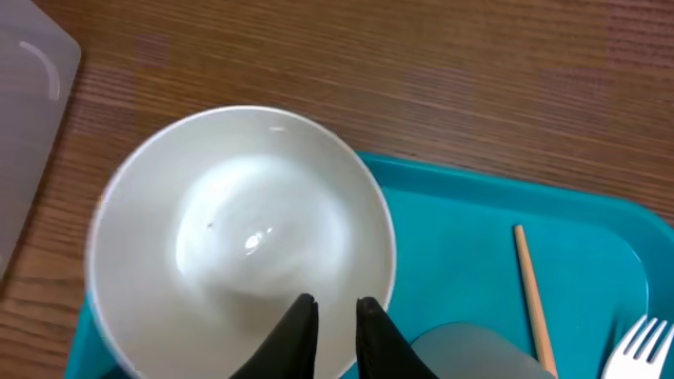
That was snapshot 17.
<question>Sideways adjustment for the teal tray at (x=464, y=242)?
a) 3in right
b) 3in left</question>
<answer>a</answer>
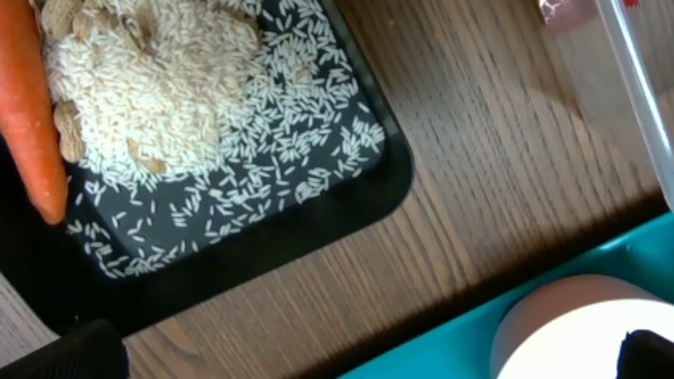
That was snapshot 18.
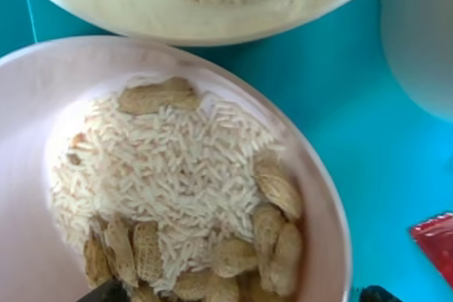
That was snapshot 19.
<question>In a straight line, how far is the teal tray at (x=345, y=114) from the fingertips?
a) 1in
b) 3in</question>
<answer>b</answer>
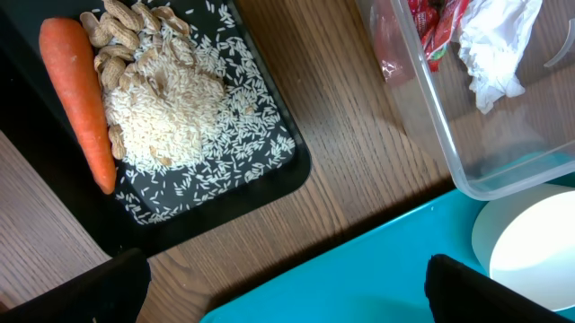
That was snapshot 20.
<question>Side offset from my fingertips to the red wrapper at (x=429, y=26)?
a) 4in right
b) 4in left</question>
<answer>a</answer>
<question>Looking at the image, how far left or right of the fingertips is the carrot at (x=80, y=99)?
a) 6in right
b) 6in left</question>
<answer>b</answer>
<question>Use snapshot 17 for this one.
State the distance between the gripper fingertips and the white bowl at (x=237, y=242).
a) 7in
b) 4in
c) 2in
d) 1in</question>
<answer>b</answer>
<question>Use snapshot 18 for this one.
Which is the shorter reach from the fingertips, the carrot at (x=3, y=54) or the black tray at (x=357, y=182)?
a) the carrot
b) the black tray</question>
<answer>b</answer>
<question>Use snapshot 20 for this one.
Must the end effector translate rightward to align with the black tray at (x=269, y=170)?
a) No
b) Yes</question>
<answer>a</answer>
